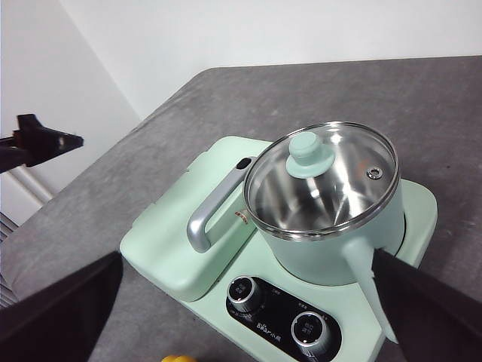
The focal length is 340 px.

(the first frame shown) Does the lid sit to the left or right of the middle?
Right
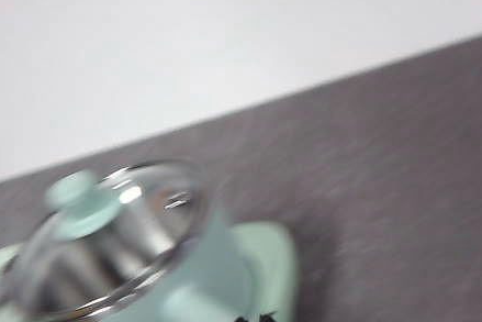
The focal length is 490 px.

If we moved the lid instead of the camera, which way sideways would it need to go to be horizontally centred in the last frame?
Right
